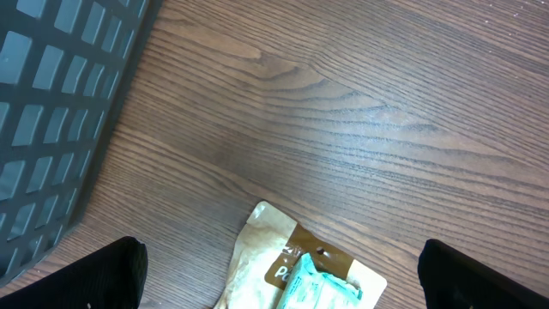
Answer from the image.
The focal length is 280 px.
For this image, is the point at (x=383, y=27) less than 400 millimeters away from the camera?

Yes.

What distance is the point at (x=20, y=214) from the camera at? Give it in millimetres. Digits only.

187

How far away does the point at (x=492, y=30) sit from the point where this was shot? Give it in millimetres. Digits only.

260

